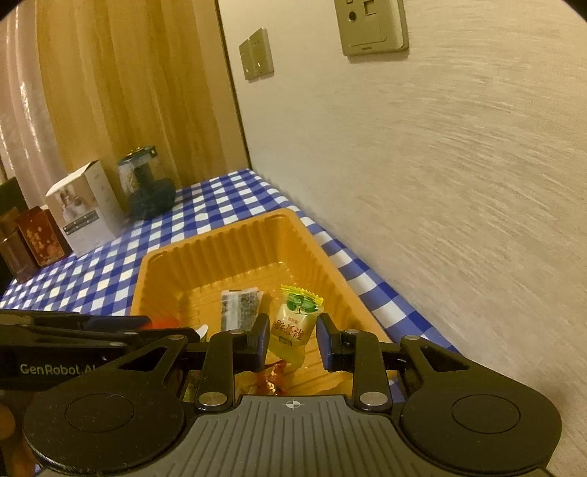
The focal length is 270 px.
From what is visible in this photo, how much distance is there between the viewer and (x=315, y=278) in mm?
277

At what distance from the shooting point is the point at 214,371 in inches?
2.68

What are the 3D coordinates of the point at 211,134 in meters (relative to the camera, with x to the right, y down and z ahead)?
(-0.210, -0.315, 0.666)

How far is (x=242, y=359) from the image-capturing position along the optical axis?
9.0 centimetres

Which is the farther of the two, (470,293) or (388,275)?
(388,275)

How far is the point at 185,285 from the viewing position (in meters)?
0.357

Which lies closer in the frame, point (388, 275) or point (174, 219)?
point (388, 275)

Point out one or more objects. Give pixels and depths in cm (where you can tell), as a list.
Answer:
- tray (220, 239): 35.1 cm
- white box (86, 209): 49.5 cm
- dark glass jar (145, 184)
- yellow-green snack packet (294, 325): 13.9 cm

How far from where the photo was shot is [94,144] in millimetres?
538

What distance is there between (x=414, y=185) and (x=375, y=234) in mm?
94

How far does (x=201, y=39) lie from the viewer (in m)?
0.519

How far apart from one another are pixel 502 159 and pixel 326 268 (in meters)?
0.177

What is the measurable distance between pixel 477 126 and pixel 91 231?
2.308ft

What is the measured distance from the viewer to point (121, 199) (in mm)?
639

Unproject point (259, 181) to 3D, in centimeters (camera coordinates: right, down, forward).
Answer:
(-7.3, -17.1, 64.0)

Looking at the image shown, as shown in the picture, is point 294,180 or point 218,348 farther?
point 294,180

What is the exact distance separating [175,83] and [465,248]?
0.708 metres

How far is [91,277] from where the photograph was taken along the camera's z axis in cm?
44.6
